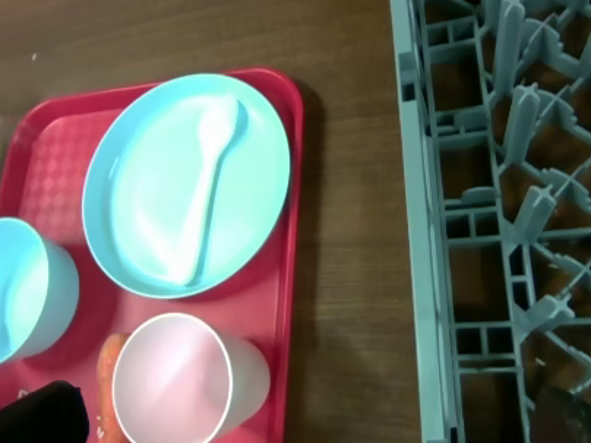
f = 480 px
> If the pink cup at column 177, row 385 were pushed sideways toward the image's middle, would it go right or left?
Right
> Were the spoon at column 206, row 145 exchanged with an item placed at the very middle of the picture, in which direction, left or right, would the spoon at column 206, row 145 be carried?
Right
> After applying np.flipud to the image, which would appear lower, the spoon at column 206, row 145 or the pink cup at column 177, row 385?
The spoon
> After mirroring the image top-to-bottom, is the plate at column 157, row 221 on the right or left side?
Left
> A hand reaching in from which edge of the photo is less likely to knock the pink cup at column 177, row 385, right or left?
Right
